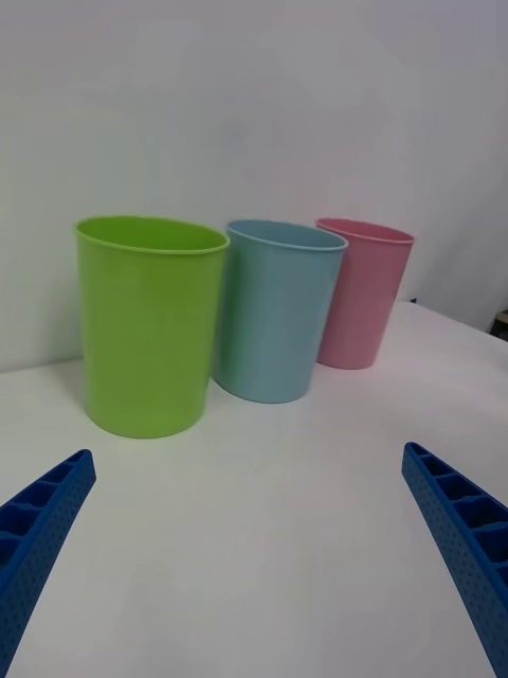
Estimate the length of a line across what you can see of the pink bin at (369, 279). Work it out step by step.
Physical size ≈ 24.3 cm
Edge pixels: (364, 222), (364, 367)
Apparent size = 367 - 222 = 145 px
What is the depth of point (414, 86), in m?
0.738
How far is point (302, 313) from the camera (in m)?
0.504
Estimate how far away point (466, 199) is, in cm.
100.7
